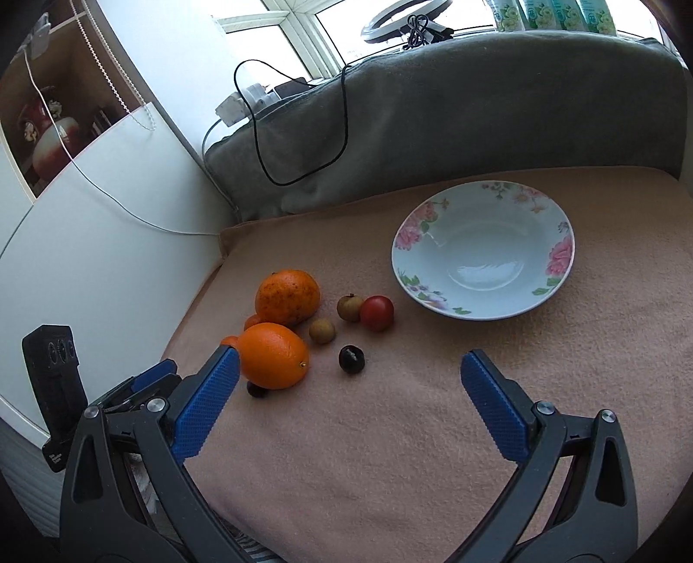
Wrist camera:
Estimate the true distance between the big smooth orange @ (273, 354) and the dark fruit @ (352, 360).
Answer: Around 0.069 m.
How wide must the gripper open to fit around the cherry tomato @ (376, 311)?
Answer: Around 0.031 m.
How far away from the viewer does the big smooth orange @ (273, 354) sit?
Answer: Around 0.217 m.
